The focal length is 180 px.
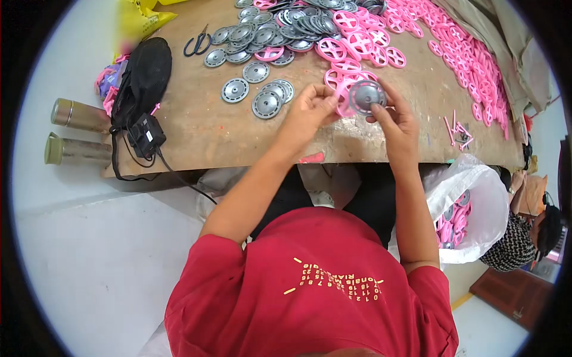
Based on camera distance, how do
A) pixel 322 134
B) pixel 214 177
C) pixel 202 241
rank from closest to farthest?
pixel 202 241 → pixel 322 134 → pixel 214 177

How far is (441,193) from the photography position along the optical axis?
0.30 m

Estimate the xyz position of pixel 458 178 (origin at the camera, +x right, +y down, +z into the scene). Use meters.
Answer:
(0.361, -0.006, 0.280)

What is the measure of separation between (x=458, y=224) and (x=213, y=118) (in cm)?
79.1

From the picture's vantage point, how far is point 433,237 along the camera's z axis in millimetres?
240

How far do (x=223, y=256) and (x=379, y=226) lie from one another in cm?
58.3

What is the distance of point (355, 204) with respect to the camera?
2.073 feet

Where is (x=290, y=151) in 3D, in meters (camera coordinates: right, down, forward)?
(-0.005, -0.039, 0.242)

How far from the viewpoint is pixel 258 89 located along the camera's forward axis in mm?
336

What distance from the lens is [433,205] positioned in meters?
0.31

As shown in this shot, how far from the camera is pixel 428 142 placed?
1.170ft

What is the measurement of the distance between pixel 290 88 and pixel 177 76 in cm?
28.5

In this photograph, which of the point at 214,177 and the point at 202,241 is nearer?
the point at 202,241

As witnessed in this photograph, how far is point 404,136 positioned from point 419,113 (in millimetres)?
240

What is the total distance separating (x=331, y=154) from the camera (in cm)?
34.7

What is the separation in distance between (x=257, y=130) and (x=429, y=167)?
1.710 ft

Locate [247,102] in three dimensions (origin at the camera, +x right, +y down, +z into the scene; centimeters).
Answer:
(-9.4, -15.8, 33.7)

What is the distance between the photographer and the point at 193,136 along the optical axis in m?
0.33

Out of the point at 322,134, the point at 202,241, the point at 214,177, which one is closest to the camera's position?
the point at 202,241

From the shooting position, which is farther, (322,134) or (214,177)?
(214,177)

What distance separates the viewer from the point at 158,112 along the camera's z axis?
32.6 centimetres

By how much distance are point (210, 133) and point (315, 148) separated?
21.2 cm
